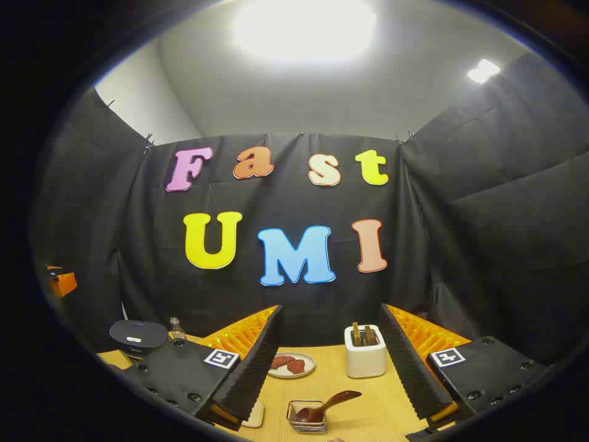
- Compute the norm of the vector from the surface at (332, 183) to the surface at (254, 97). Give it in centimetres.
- Approx. 219.4 cm
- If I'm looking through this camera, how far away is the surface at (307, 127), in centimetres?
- Approx. 282.7 cm
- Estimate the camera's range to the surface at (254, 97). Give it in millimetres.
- Approx. 2234 mm
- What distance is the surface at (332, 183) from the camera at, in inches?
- Approx. 46.0 in
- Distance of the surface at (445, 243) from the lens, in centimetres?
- Approx. 80.1 cm
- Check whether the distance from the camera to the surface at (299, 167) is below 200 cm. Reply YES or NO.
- YES
